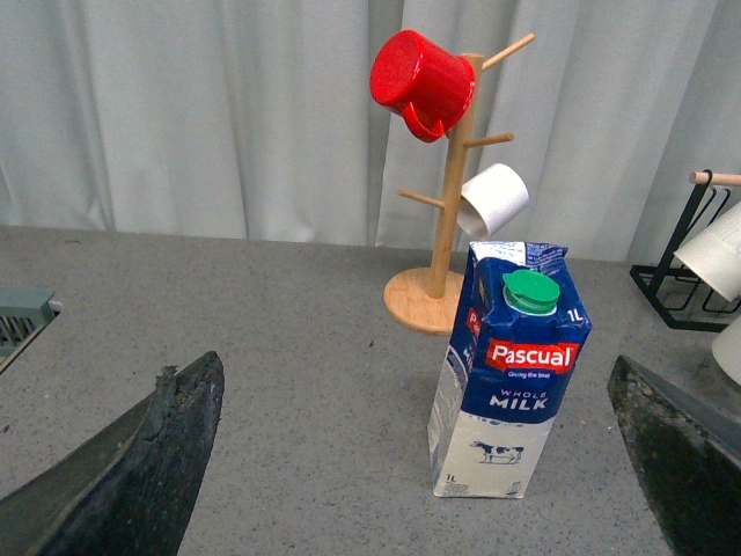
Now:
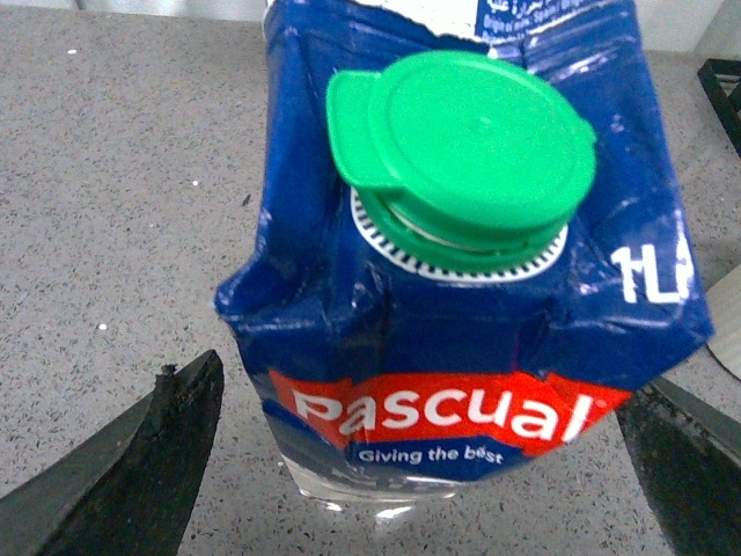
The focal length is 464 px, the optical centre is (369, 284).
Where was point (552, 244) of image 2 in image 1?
[553, 310]
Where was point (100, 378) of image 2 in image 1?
[308, 434]
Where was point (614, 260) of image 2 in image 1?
[568, 313]
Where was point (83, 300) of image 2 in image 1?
[289, 395]
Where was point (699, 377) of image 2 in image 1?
hidden
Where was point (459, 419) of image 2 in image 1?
[536, 360]
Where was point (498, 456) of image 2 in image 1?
[548, 375]
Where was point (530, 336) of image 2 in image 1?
[552, 330]
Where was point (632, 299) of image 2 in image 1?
[573, 320]
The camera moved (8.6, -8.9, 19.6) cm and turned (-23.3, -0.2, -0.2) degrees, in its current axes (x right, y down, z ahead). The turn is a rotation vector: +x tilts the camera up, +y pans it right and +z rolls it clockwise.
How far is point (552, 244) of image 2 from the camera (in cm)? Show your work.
In image 1: (553, 310)
Lens distortion: small
Without the rotation = (553, 310) rotated by (23.3, 0.2, 0.2) degrees = (567, 115)
Shift in y = 115 - 244 = -129 px
Pixels from centre = 115 - 284 = -169 px
Depth = (focal length × move down - pixels from centre × move ahead) / shift = (464 × (-8.9) - (-169) × 19.6) / (-129) = (-4129.6 - (-3312.4)) / (-129) = -817.2 / (-129) = 6.3 cm
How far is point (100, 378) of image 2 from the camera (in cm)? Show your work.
In image 1: (308, 434)
Lens distortion: small
Without the rotation = (308, 434) rotated by (23.3, 0.2, 0.2) degrees = (312, 240)
Shift in x = 312 - 100 = 212 px
Pixels from centre = 312 - 369 = -57 px
Depth = (focal length × move right - pixels from centre × move ahead) / shift = (464 × 8.6 - (-57) × 19.6) / 212 = (3990.4 - (-1117.2)) / 212 = 5107.6 / 212 = 24.1 cm
